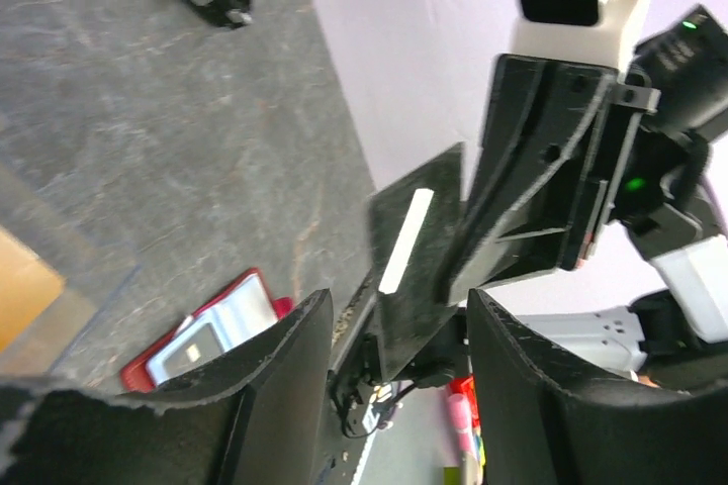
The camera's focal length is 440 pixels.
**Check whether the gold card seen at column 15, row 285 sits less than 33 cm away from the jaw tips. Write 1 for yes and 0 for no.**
1

